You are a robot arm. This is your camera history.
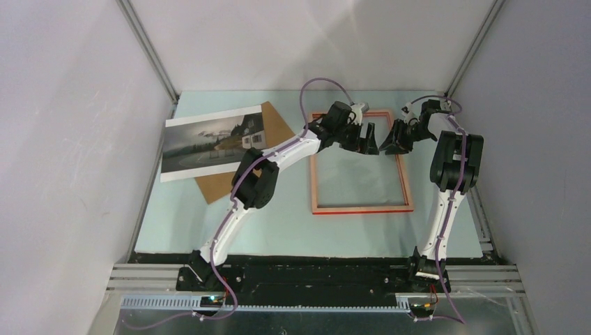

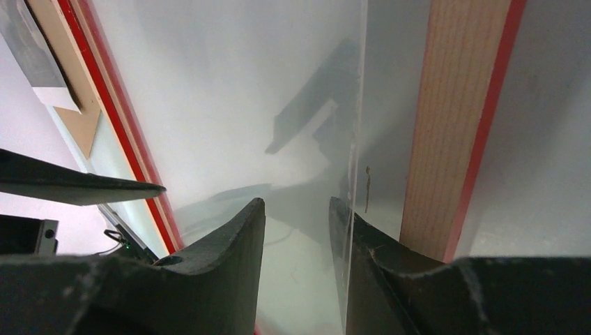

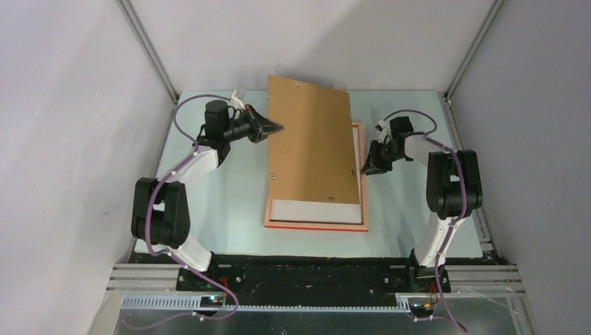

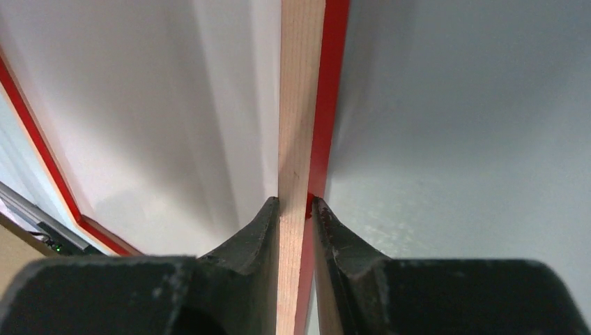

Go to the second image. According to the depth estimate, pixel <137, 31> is 21.0 centimeters from the camera.
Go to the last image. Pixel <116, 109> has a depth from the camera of 22.4 centimeters.
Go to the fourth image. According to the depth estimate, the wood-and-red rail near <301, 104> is 11.7 centimeters from the camera.
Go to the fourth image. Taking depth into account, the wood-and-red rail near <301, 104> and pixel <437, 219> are 7.5 centimeters apart.
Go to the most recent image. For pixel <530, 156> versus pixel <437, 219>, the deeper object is pixel <437, 219>.
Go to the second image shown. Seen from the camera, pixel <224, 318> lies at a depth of 6.8 centimeters.
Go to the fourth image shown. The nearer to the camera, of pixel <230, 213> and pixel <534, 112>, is pixel <534, 112>.
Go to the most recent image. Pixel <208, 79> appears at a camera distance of 15.5 centimeters.
